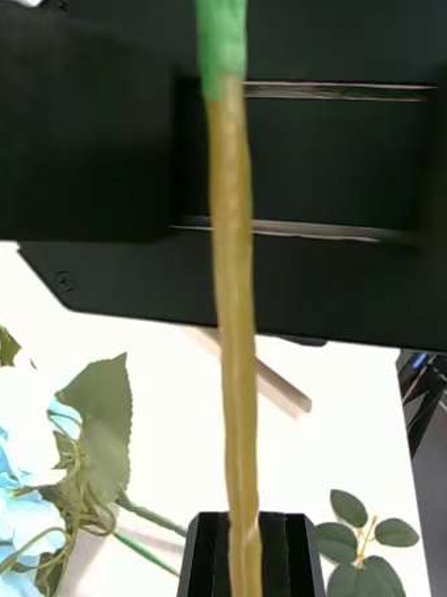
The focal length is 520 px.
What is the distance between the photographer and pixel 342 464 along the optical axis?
56.6 centimetres

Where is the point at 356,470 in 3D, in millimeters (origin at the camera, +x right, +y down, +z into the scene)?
(149, 190, 574)

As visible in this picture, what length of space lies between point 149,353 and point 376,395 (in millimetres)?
388

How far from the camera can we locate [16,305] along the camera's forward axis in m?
0.457

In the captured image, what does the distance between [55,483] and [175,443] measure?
0.184 m

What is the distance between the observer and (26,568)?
0.813 feet

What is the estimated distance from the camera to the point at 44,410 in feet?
0.884

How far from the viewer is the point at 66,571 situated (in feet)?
1.044

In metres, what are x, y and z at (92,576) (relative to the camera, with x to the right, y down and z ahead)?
(-0.078, 0.168, 0.325)

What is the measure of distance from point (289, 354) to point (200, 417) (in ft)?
0.657

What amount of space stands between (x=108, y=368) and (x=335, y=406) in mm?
372

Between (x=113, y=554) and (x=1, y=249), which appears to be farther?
(x=1, y=249)

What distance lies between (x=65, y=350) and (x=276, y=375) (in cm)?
26.6

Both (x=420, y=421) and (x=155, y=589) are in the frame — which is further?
(x=420, y=421)

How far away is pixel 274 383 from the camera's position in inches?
23.95

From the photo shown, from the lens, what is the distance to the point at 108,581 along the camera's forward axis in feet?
1.075

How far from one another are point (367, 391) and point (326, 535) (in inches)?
12.42

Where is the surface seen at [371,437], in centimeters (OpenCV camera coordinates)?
(18.6, 17.4, 64.7)

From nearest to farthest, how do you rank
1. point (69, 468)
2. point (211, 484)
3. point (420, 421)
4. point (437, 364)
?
point (69, 468) < point (211, 484) < point (437, 364) < point (420, 421)

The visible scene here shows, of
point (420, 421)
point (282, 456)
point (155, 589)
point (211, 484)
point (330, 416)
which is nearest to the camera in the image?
point (155, 589)

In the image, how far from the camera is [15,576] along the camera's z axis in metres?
0.243

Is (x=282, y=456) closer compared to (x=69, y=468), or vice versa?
(x=69, y=468)

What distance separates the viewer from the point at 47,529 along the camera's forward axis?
24.5 centimetres
